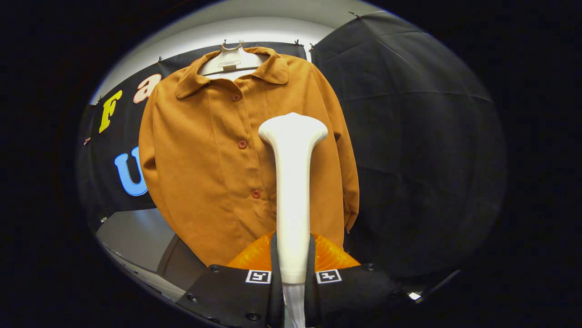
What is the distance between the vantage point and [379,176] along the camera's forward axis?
1.915ft

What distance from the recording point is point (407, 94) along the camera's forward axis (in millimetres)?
356

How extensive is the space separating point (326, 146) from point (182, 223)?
0.328 meters

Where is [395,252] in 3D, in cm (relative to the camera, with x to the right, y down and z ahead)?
(50.0, 46.3, 49.3)

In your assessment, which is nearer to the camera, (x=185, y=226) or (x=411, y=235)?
(x=185, y=226)

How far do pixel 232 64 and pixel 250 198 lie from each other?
0.322 metres

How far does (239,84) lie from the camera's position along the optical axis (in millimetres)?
217

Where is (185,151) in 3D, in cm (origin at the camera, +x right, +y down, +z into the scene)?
(-18.8, -3.6, 20.7)

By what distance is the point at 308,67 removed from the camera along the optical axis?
27.1 centimetres

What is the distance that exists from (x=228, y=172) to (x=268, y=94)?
0.590 ft

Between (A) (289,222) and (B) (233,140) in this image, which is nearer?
(A) (289,222)

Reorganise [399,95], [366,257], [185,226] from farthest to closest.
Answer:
1. [366,257]
2. [399,95]
3. [185,226]

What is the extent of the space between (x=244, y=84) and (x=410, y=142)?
1.839 feet

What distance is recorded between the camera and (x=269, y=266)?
7.6cm

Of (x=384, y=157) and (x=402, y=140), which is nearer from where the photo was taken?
(x=402, y=140)

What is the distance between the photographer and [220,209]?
0.232 meters

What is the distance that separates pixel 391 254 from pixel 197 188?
2.820 ft

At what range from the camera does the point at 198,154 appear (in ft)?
0.709

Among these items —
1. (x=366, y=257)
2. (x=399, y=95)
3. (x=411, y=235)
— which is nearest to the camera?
(x=399, y=95)

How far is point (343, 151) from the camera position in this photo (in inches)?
12.13

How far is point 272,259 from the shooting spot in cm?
8.4

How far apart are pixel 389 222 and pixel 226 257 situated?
0.660 m

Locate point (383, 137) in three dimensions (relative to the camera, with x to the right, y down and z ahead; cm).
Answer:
(37.5, -15.6, 53.4)
